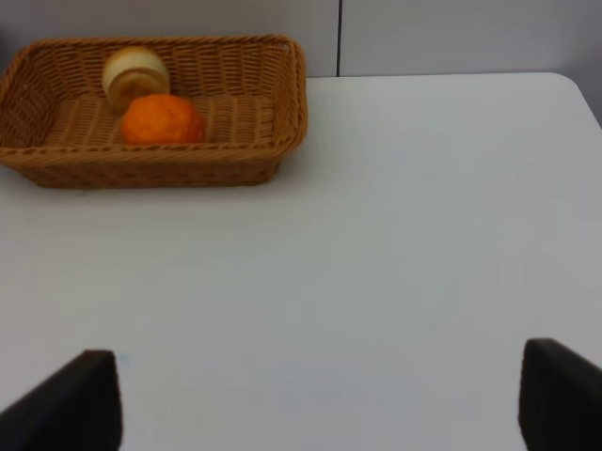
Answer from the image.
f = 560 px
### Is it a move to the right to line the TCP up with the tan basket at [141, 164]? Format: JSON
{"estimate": false}

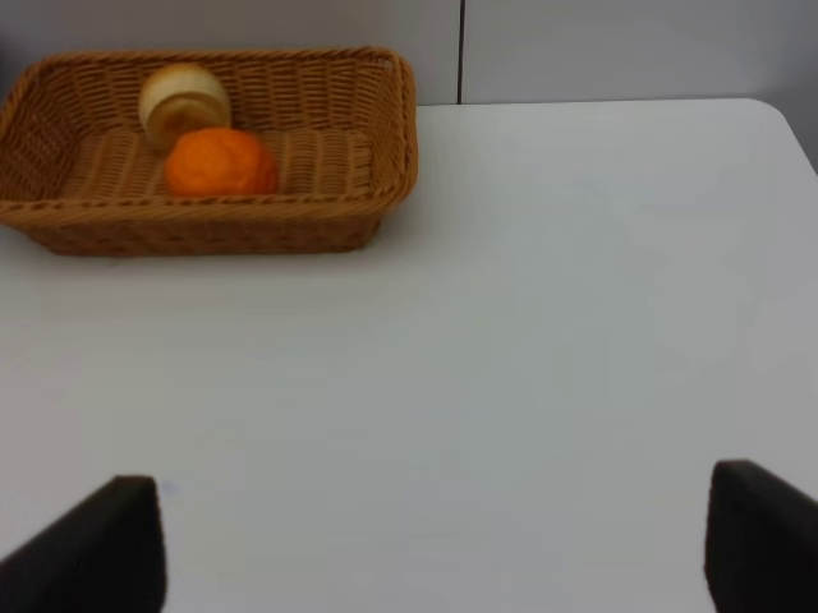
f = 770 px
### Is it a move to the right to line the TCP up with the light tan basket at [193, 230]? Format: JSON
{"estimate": false}

